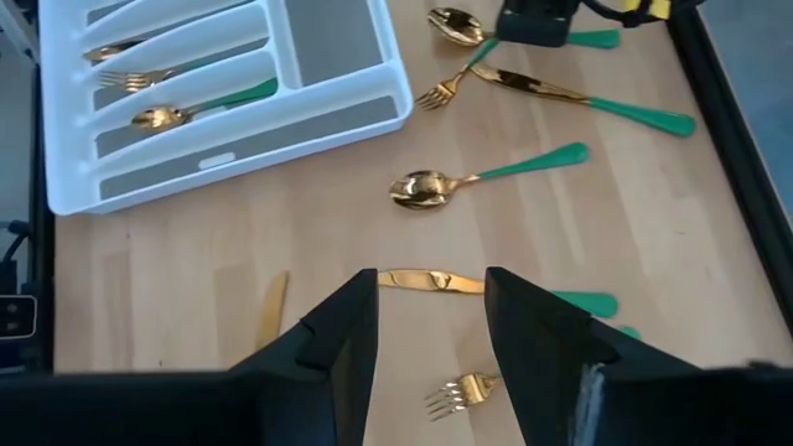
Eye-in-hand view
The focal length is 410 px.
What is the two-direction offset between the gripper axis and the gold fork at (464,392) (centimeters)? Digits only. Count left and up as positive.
(-5.2, -22.2)
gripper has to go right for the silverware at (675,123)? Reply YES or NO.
YES.
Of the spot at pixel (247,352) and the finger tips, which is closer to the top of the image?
The finger tips.
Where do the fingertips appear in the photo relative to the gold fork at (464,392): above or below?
Above.
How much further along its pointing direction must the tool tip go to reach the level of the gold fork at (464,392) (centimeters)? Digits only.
19.6
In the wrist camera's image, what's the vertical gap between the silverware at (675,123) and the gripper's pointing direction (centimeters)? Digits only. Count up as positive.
0.8
